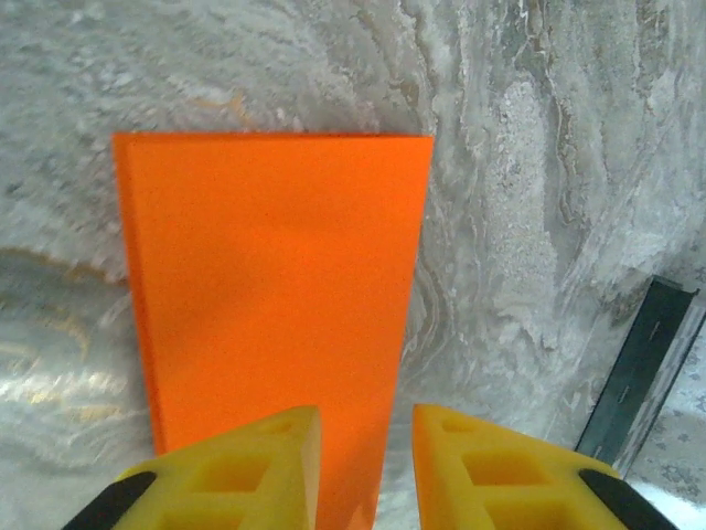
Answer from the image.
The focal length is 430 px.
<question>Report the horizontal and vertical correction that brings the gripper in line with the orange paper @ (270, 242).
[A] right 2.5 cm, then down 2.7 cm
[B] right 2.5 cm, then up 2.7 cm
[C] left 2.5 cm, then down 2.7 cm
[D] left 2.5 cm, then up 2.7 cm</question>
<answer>D</answer>
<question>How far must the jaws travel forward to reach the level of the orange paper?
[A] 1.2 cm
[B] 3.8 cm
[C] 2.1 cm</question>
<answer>B</answer>
